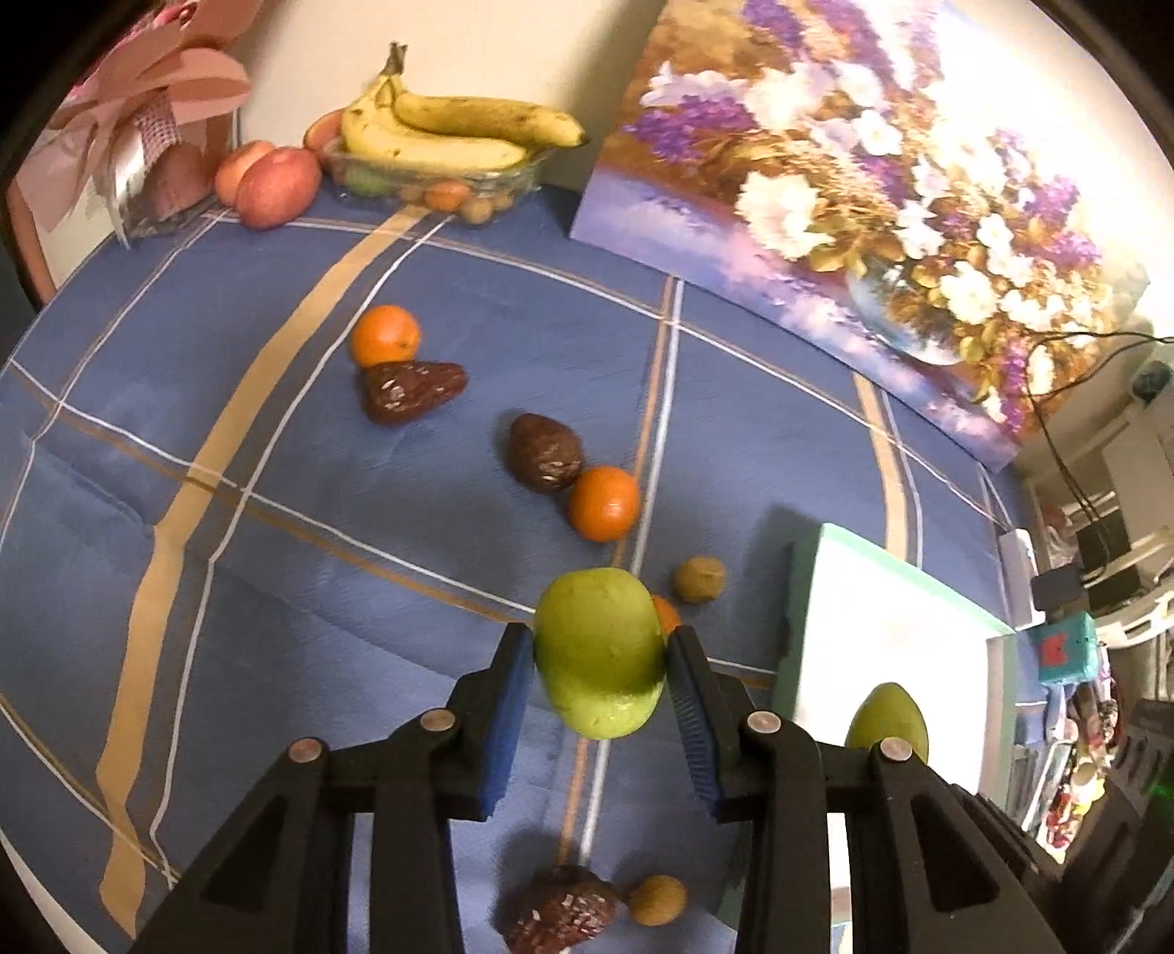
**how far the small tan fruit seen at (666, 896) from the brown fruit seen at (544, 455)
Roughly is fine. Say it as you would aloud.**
two hundred eleven millimetres

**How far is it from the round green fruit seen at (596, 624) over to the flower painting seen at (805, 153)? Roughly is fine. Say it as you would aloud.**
three hundred sixty-two millimetres

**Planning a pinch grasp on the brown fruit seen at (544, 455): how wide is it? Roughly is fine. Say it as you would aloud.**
thirty-six millimetres

